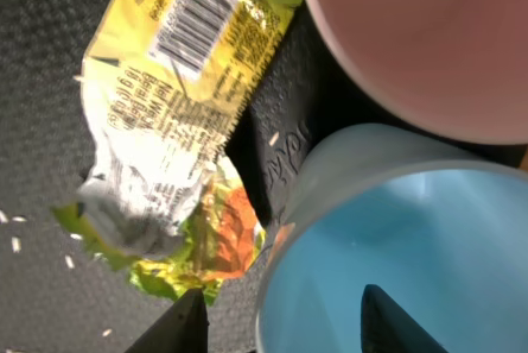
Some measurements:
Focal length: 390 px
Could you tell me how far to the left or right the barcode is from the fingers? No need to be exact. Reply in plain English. The horizontal offset in the image from the tool tip to the barcode is 1 in left.
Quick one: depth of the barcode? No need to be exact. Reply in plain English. From where the picture was taken, the barcode is about 5 in away.
